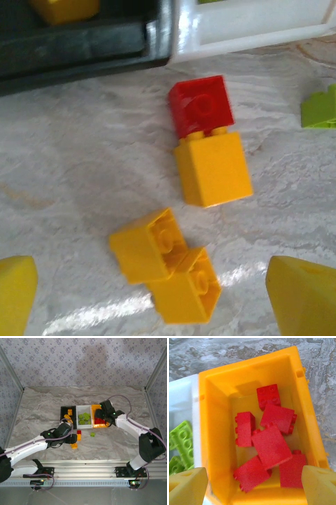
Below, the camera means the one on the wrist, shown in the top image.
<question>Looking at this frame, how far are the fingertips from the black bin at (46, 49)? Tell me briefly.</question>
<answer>0.116 m from the fingertips.</answer>
